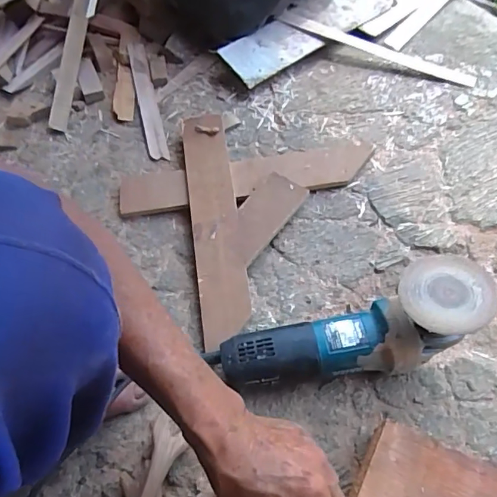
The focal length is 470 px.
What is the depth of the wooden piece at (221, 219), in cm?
62.6
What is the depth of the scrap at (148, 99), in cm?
74.6
